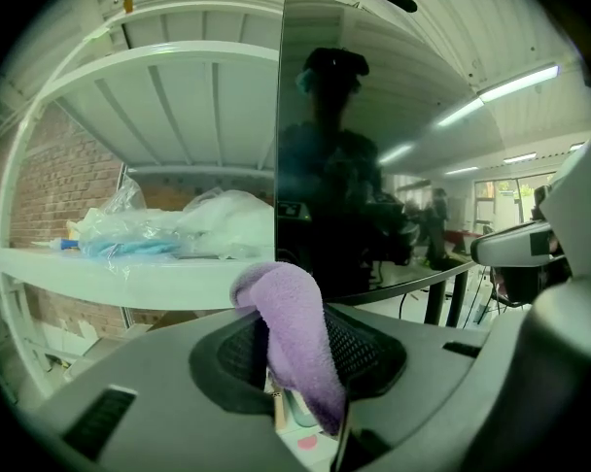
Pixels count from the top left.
> Which is nearer in depth, point (252, 151) or point (331, 169)?
point (331, 169)
> How far off is point (226, 131) from whoever took this picture (centimetres)?
about 42 cm
> Determine whether point (410, 240) or point (311, 202) is closer to the camera.
point (311, 202)
